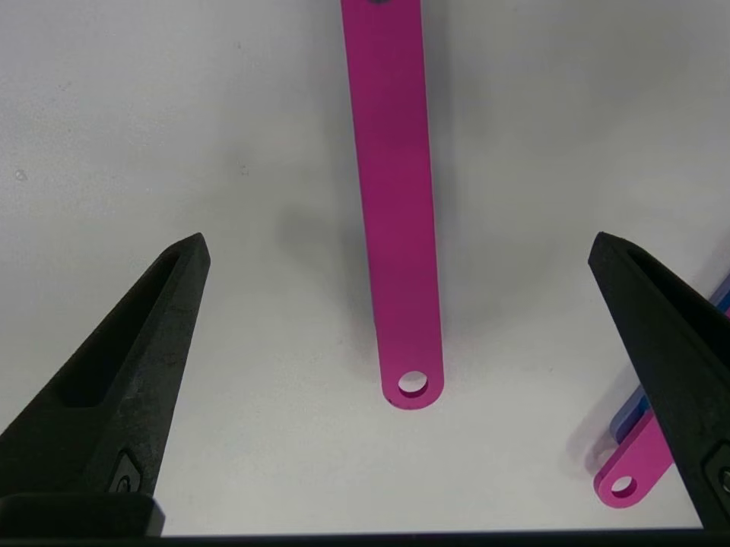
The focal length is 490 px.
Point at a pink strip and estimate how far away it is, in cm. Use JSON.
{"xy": [382, 23], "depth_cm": 12.0}
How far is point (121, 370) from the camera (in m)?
0.080
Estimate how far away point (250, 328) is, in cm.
15.7
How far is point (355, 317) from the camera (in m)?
0.159
